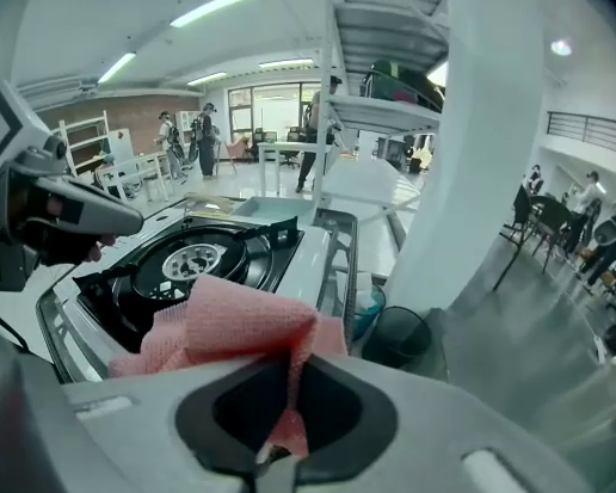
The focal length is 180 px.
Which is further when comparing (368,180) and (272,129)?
(272,129)

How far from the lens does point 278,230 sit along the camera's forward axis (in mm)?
227

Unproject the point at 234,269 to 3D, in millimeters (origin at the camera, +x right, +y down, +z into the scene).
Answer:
(-73, 22, 168)

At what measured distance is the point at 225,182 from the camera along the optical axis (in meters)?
3.246

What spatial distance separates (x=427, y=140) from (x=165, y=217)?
234.77 inches

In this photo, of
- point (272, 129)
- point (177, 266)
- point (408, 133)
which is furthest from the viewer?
point (272, 129)

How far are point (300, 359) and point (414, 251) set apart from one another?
27.33 inches

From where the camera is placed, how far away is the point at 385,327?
29.71 inches

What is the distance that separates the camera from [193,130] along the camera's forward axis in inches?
113.36

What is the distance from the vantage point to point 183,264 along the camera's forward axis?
0.179 m

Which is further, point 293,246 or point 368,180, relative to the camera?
point 368,180

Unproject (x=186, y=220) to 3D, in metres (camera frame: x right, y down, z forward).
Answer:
(-0.202, -0.047, 0.262)

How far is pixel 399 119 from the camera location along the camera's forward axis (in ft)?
2.754

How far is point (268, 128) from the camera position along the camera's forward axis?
15.706ft

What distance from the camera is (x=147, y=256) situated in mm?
172

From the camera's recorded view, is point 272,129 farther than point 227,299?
Yes

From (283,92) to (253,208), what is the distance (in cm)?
568.8

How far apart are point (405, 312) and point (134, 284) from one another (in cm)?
88.3

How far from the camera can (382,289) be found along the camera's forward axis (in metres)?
0.898

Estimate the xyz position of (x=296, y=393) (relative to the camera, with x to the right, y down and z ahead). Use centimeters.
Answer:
(-0.5, 8.3, 8.3)

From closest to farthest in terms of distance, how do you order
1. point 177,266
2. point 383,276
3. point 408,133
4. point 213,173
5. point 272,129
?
point 177,266 → point 383,276 → point 408,133 → point 213,173 → point 272,129

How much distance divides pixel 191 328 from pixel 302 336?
63 millimetres

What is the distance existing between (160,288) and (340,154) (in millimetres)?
2550
